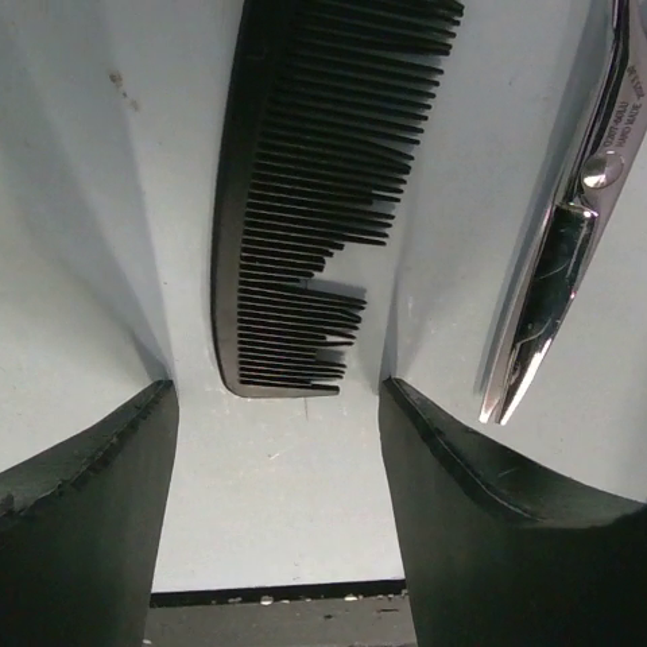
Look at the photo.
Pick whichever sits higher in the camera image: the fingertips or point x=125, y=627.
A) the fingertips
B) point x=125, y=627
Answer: A) the fingertips
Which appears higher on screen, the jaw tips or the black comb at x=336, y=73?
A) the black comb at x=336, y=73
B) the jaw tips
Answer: A) the black comb at x=336, y=73
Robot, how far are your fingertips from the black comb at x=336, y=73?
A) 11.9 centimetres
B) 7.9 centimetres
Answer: B) 7.9 centimetres
